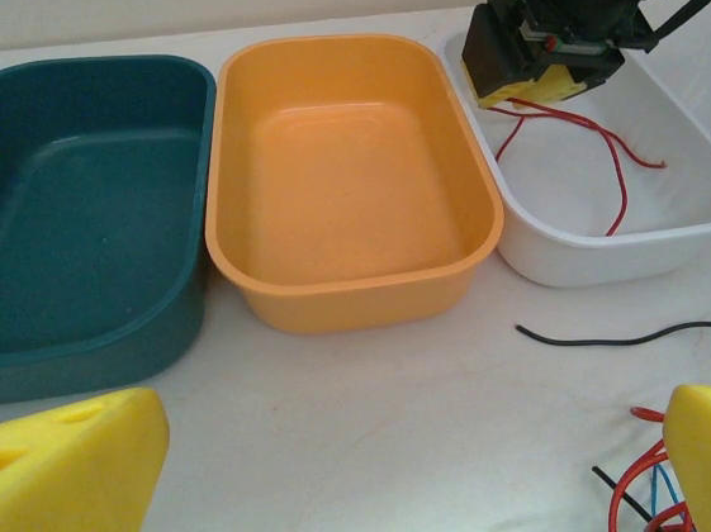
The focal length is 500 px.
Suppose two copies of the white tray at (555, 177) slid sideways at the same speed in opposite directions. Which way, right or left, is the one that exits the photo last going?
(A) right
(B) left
B

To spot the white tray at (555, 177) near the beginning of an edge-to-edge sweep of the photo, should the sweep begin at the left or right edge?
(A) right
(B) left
A

